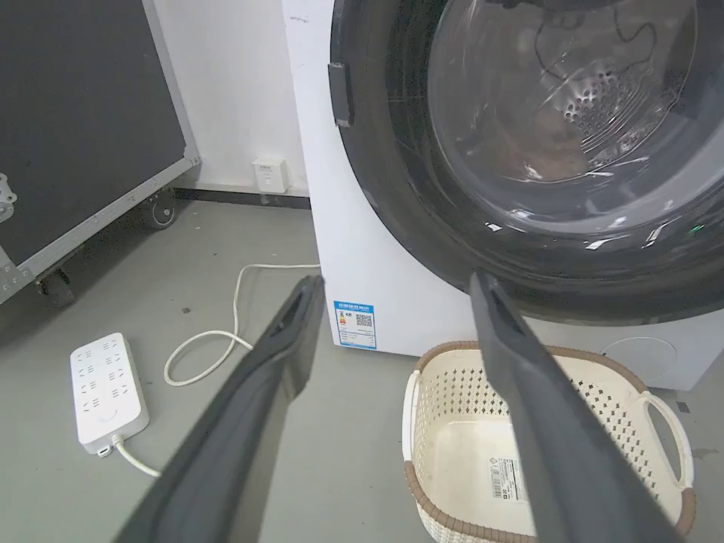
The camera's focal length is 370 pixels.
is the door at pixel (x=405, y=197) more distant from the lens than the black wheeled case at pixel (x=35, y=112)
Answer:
Nope
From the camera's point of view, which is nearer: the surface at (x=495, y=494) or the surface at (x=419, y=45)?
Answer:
The surface at (x=419, y=45)
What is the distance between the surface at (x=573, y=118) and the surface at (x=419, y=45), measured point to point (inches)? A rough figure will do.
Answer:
Around 8 inches
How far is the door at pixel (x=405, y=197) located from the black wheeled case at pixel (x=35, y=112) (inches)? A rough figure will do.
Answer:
Around 30 inches
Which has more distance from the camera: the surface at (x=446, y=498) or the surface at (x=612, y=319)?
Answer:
The surface at (x=446, y=498)
